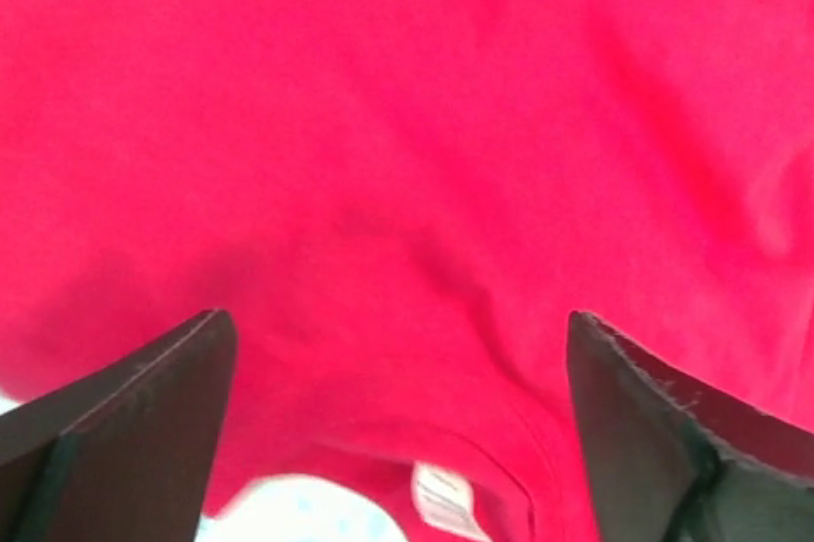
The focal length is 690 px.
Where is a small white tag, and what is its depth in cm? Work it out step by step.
Location: (442, 492)
Edges: (445, 531), (462, 479)
Span in the image = √((462 − 445)² + (531 − 479)²) = 55 px
True span ≈ 1.9 cm
Distance = focal length × true span / span in the image = 690 × 1.9 / 55 = 23.8 cm
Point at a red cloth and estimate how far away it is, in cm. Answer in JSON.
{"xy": [402, 76], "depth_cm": 24.5}
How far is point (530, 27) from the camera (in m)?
0.259
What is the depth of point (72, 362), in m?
0.212
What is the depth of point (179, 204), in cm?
22.1
